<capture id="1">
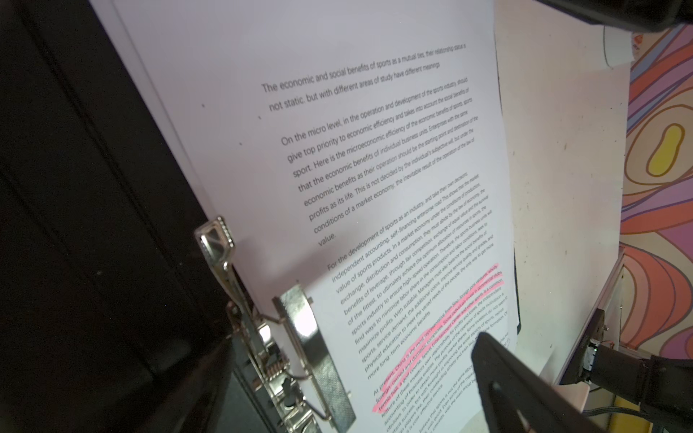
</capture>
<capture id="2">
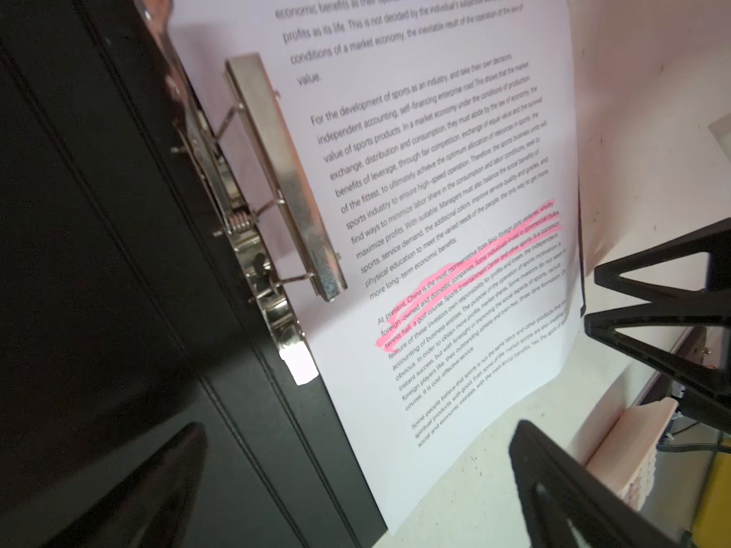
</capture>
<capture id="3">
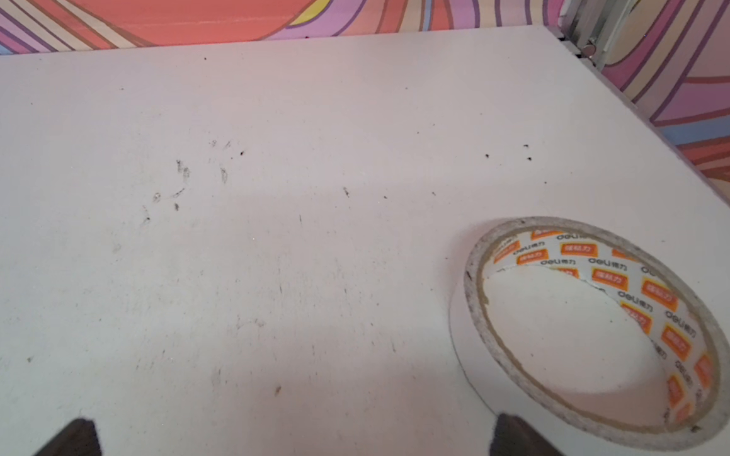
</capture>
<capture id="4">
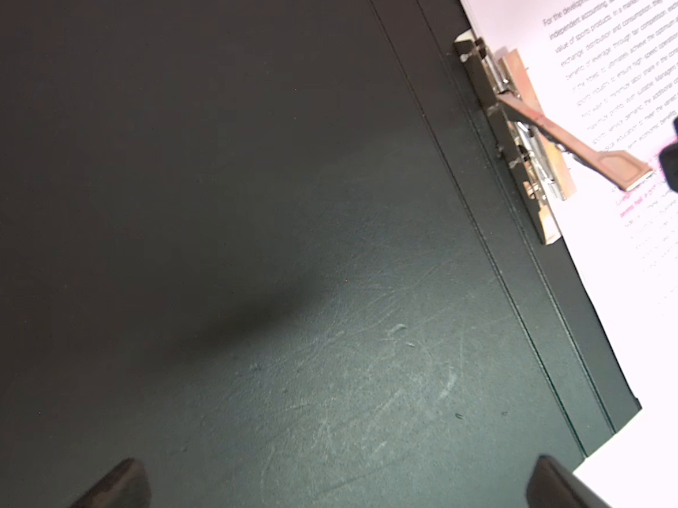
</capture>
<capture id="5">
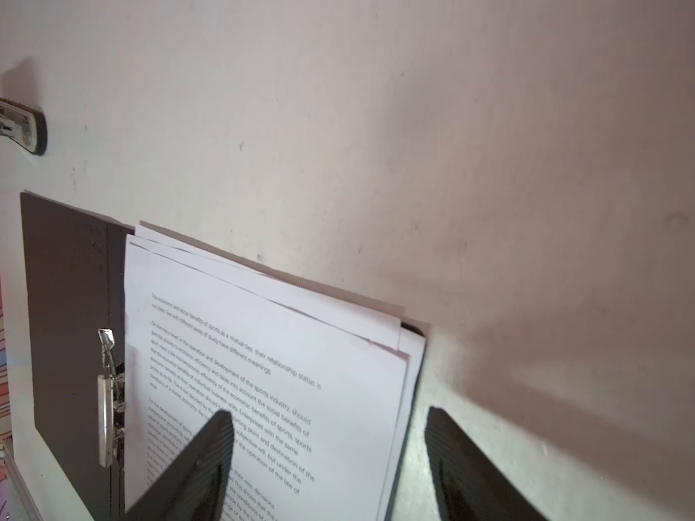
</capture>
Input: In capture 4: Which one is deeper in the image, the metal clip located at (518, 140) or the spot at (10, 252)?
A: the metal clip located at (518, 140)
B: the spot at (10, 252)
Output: A: the metal clip located at (518, 140)
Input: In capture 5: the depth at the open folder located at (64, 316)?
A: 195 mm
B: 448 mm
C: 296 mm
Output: C: 296 mm
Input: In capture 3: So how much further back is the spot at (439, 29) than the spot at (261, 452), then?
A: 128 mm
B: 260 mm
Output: B: 260 mm
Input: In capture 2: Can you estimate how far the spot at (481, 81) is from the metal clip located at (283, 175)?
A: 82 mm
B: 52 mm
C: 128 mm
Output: C: 128 mm
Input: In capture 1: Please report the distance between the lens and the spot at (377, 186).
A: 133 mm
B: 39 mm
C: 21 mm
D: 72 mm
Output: A: 133 mm
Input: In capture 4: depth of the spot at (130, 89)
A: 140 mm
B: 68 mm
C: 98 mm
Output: A: 140 mm
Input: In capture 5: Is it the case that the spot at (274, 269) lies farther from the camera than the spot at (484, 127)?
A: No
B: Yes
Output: B: Yes
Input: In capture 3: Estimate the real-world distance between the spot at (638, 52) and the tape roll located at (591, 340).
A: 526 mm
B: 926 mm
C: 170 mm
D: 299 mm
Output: D: 299 mm
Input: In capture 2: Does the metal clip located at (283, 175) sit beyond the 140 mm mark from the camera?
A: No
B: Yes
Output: A: No
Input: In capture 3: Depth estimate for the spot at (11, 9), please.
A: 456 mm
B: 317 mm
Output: B: 317 mm
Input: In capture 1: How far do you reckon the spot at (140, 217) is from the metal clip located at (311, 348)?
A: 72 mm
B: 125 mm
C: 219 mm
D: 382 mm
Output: A: 72 mm
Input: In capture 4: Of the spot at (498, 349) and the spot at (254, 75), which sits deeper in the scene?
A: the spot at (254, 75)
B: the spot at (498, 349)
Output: B: the spot at (498, 349)
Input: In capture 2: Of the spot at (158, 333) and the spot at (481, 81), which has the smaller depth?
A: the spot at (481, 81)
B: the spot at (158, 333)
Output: B: the spot at (158, 333)
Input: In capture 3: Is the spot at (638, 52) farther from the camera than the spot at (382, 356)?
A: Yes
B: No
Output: A: Yes
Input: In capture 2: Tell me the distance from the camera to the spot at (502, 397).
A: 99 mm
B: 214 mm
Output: B: 214 mm
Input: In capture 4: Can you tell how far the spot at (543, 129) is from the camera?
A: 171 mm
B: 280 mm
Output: A: 171 mm
